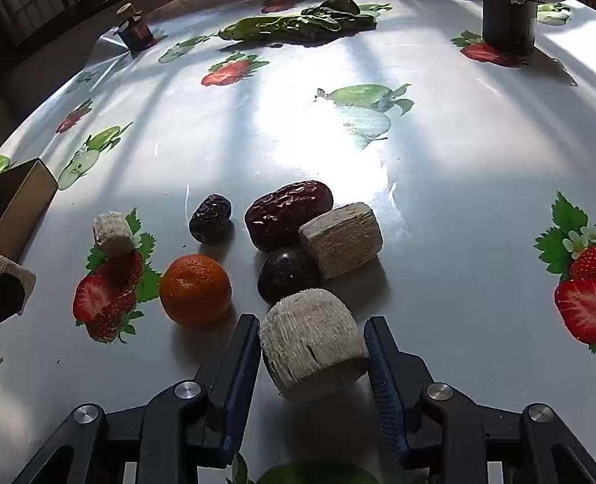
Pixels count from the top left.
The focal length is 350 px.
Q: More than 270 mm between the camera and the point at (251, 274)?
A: No
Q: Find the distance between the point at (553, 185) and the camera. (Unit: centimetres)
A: 15.3
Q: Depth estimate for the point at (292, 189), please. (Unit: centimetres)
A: 16.4
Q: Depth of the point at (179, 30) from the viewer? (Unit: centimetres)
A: 53.5
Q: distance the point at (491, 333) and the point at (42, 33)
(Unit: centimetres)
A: 214.7
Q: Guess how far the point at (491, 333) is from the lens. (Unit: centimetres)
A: 12.0
